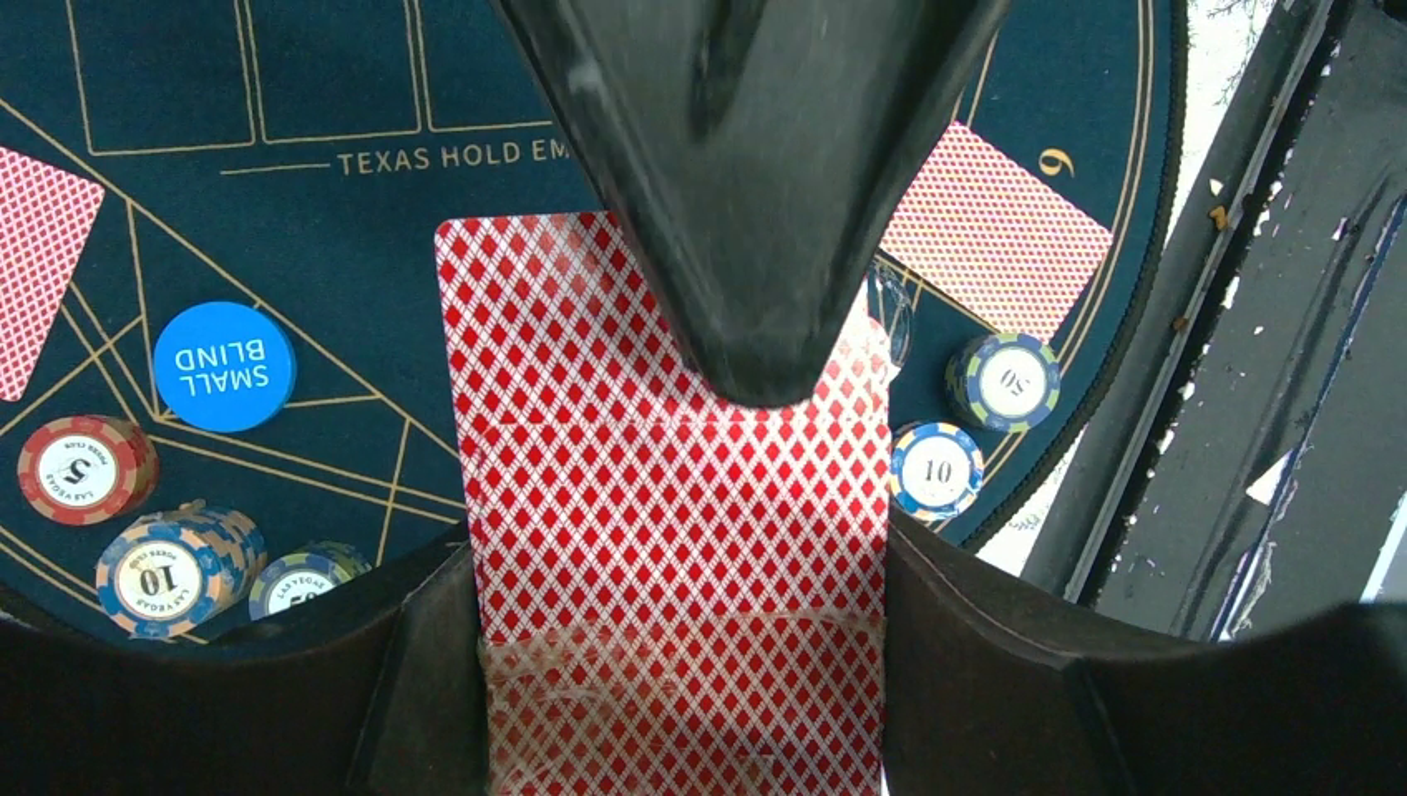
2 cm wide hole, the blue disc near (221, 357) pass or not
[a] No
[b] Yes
a
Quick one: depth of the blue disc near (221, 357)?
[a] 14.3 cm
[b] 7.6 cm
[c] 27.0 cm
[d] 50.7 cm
c
